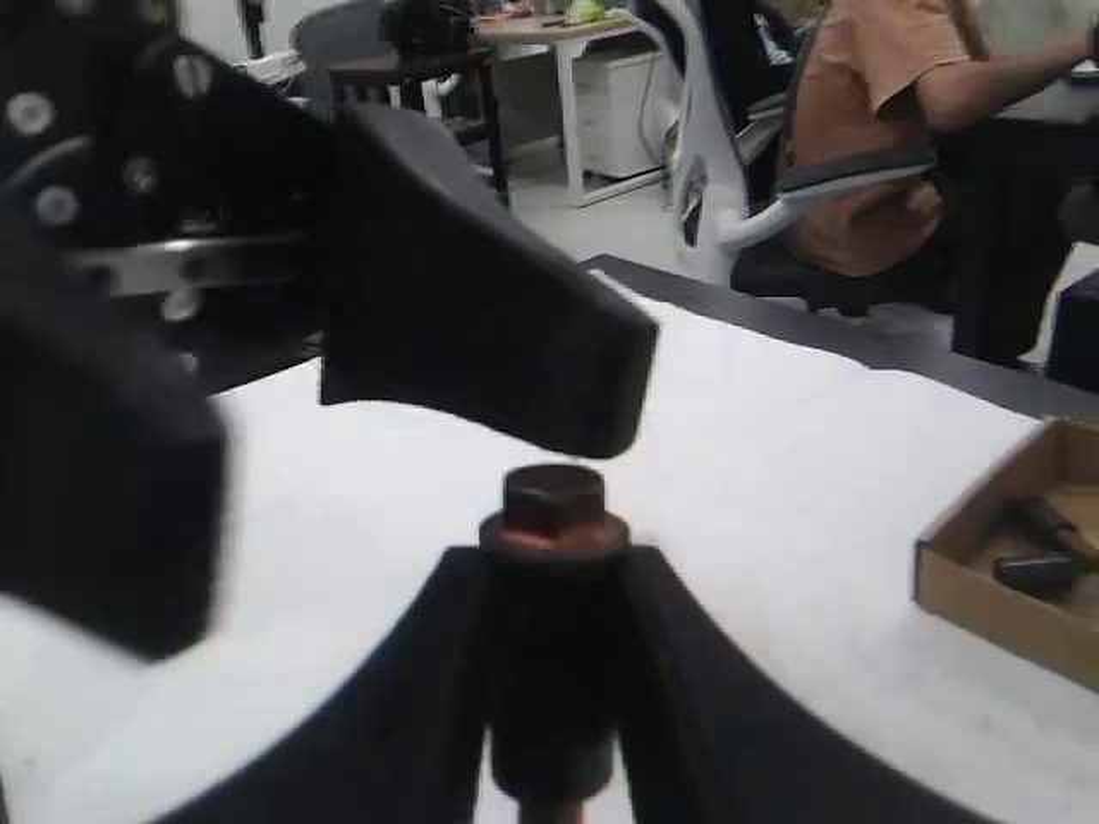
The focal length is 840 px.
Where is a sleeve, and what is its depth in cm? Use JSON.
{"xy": [905, 38], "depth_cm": 137.1}
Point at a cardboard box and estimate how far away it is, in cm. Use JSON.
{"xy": [1055, 464], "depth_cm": 49.7}
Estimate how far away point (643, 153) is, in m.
3.892
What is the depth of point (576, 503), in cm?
11.3
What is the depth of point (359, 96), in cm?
223.6
